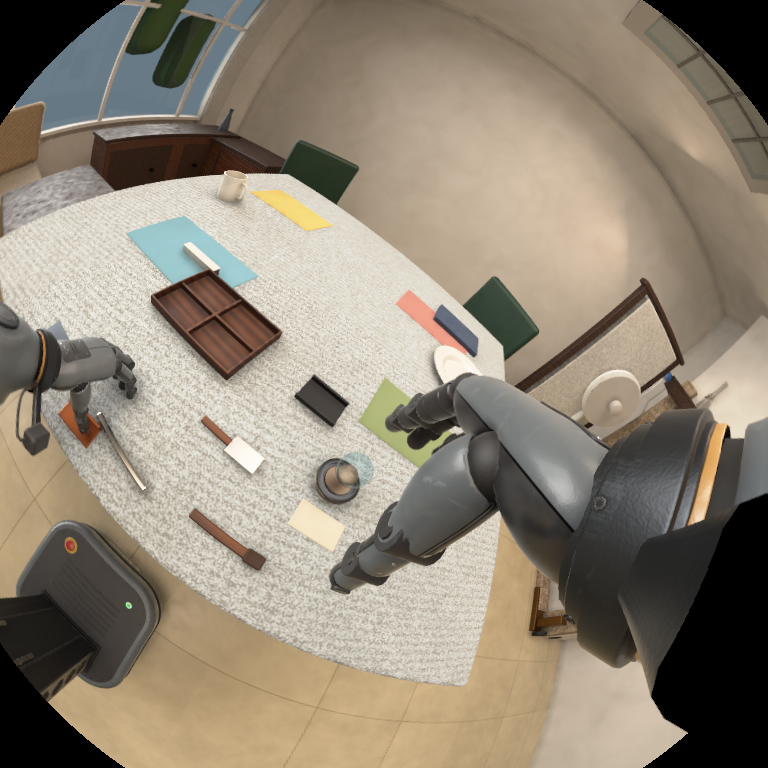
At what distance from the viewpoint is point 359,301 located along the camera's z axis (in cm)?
79.4

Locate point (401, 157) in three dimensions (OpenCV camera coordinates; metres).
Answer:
(0.168, -2.172, 2.059)

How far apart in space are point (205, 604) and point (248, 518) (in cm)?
80.5

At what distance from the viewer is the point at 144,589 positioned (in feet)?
1.351

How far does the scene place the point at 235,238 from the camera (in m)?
0.633

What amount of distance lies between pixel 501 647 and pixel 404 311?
2.033 m

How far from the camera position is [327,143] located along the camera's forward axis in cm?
212.7

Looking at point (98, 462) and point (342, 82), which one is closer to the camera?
point (98, 462)

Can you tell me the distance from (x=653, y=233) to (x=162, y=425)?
3.532 meters

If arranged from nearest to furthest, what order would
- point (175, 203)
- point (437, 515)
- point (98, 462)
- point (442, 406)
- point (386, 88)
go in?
point (437, 515) < point (442, 406) < point (98, 462) < point (175, 203) < point (386, 88)

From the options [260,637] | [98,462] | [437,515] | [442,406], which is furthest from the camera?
[260,637]

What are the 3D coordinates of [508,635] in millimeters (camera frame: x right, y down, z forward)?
(816, 1648, 1167)

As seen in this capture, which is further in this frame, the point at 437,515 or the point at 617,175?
the point at 617,175

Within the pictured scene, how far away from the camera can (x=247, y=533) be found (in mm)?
313

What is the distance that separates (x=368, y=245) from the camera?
1.097 meters

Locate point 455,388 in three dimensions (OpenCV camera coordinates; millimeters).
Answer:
(35, 2, 135)

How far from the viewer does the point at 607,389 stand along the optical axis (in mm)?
1430

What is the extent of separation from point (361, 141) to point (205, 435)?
3.020 metres

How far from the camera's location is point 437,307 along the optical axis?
1.115m

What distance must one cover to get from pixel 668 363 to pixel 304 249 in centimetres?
228.7

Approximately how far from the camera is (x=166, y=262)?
450mm

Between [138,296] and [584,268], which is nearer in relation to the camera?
[138,296]

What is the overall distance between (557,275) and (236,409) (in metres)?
2.864
